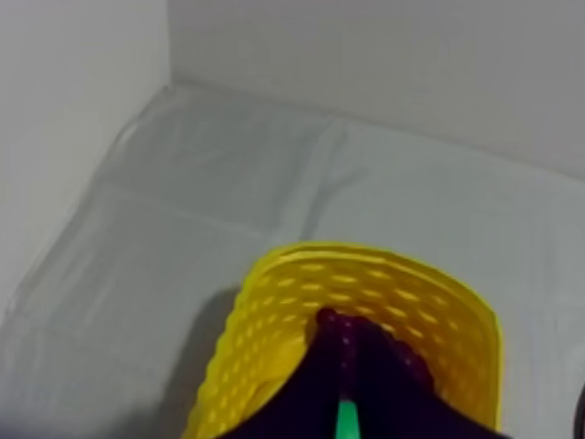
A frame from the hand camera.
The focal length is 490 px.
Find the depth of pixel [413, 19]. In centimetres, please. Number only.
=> 54.5
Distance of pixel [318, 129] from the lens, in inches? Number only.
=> 25.2
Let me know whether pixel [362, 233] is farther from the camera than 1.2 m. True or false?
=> False
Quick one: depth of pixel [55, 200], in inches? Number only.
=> 19.7
